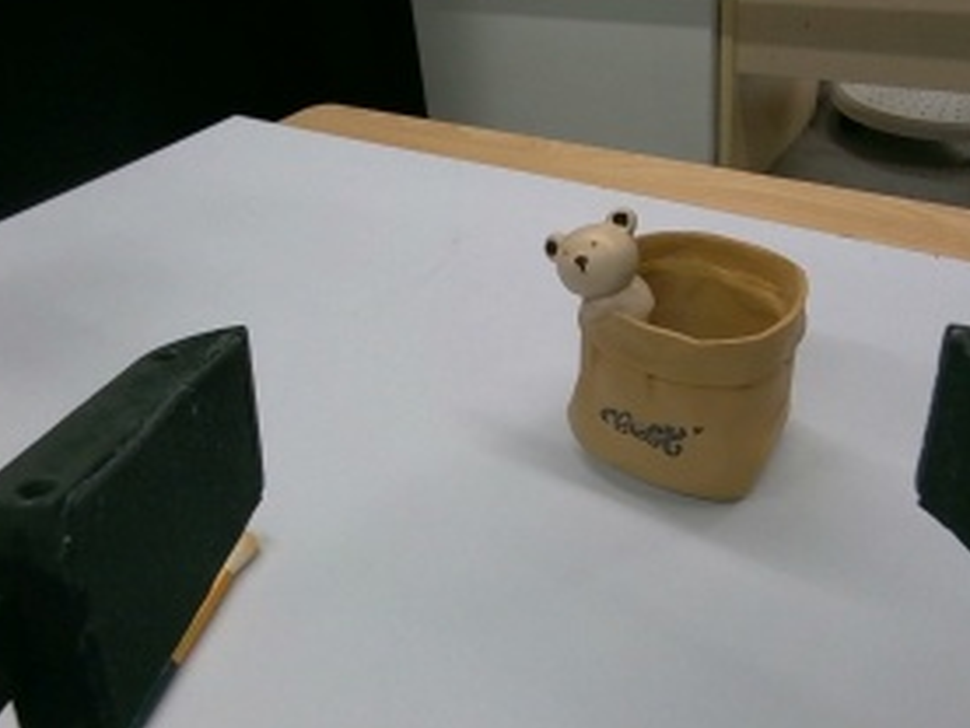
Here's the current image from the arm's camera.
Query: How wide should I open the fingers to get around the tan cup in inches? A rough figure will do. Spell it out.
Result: Three inches
